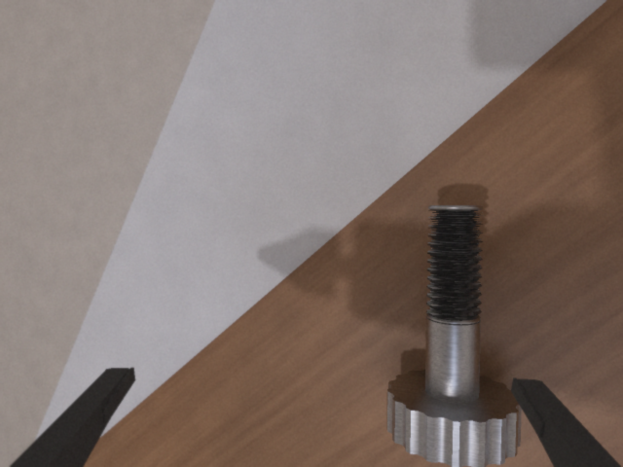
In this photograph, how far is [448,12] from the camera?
18.7cm

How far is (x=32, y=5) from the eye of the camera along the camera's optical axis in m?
1.375

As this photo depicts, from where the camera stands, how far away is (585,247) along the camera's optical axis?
175 millimetres

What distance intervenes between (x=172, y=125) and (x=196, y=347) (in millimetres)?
117

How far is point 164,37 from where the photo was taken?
1216mm

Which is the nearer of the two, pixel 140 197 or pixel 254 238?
pixel 254 238

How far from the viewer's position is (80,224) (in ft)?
4.489

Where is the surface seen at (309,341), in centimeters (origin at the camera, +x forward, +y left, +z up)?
(21.9, 0.1, -5.1)

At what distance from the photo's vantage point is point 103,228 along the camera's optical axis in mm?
1337

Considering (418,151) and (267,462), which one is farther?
(267,462)

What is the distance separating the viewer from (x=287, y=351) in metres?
0.223

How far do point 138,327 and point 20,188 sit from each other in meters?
1.457

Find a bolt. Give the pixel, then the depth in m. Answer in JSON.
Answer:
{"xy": [451, 386], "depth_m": 0.163}

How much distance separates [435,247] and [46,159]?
1516 millimetres

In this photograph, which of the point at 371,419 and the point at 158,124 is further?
the point at 158,124

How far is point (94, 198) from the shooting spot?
1.341 meters

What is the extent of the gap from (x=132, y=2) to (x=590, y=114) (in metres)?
1.355

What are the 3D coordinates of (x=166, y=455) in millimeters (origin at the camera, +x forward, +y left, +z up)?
(254, 80, -123)
